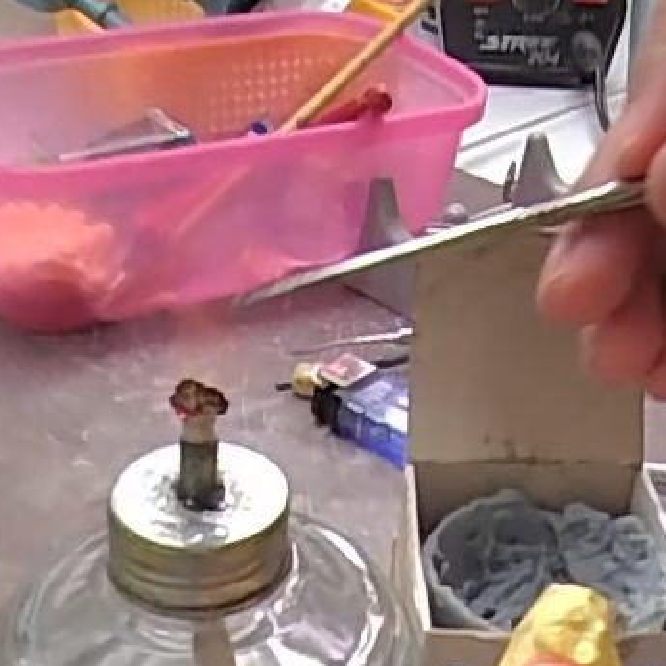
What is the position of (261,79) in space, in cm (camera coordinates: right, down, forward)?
(-3.0, -10.6, 47.5)

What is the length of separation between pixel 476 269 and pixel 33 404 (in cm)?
15.0

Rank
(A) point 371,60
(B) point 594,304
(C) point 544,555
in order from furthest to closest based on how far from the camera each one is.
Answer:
1. (A) point 371,60
2. (C) point 544,555
3. (B) point 594,304

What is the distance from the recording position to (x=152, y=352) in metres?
0.360

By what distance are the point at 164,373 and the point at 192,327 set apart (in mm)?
30

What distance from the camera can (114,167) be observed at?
328mm

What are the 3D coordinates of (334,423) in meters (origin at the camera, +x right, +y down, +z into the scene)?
(0.001, 0.025, 0.322)

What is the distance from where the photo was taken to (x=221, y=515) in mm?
178

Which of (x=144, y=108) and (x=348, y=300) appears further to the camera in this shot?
(x=144, y=108)

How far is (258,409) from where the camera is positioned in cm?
33.3

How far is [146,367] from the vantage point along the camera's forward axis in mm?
353

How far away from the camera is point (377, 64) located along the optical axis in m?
0.456

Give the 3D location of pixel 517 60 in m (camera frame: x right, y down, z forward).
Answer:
(0.105, -0.156, 0.645)

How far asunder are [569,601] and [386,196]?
0.816ft

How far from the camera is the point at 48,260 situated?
347 millimetres

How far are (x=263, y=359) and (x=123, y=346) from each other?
1.75 inches

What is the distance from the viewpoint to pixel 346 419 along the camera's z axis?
0.321 meters

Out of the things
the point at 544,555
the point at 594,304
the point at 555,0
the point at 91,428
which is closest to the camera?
the point at 594,304

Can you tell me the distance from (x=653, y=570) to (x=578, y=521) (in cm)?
2.3

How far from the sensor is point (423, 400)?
0.814 feet

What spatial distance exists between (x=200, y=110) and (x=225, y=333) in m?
0.134

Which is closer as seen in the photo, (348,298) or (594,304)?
(594,304)
